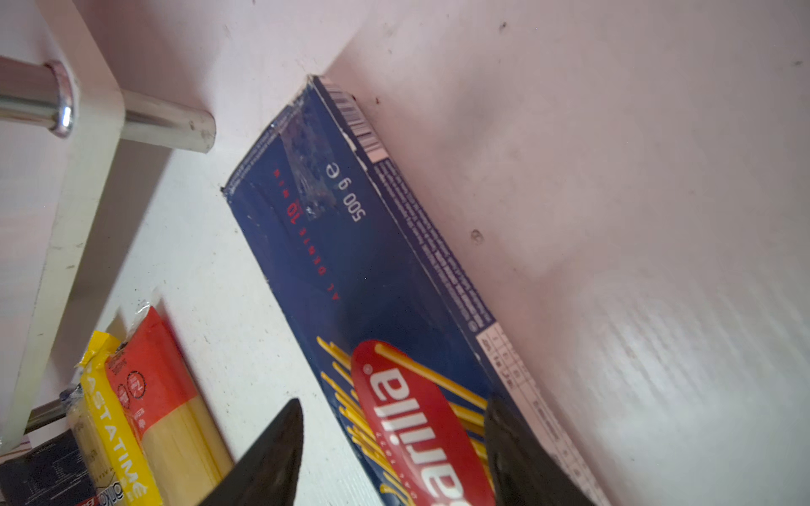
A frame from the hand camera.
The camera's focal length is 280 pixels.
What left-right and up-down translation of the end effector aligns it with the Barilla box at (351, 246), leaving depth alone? 0.7 inches left; 1.6 inches up
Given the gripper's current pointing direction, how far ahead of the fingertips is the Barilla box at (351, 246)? 1.4 inches
